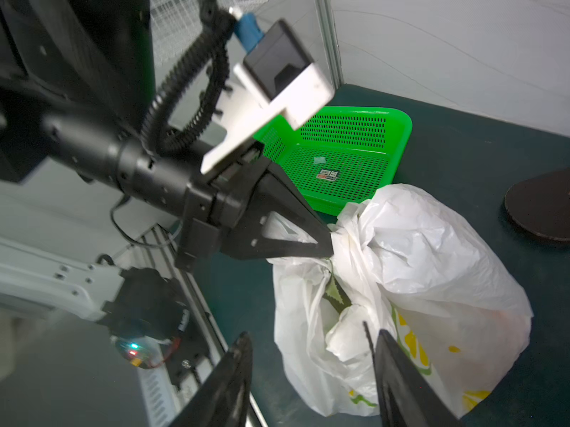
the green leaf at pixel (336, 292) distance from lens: 19 centimetres
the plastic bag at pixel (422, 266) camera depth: 17 centimetres
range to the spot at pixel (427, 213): 17 centimetres
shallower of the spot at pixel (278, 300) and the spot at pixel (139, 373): the spot at pixel (278, 300)
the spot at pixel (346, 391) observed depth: 20 centimetres
